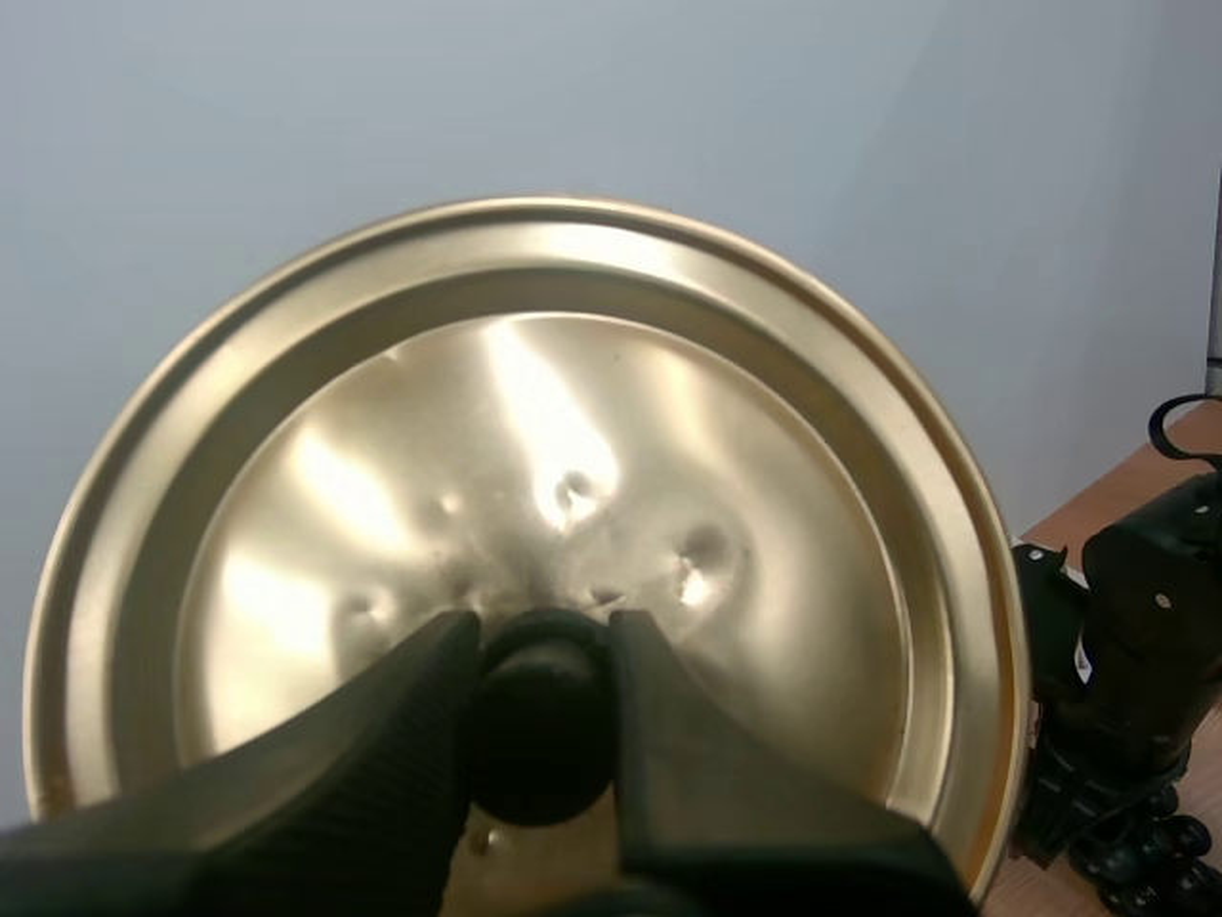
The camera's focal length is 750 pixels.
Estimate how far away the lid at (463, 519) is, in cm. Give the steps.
Real size ≈ 16.6 cm
Edges: (78, 487), (1009, 566)
Apparent size = √((1009 − 78)² + (566 − 487)²) = 934 px
Distance from the camera = focal length × real size / apparent size = 750 × 16.6 / 934 = 13.3 cm
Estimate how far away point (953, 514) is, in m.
0.13
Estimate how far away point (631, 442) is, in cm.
14.0
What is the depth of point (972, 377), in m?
0.56
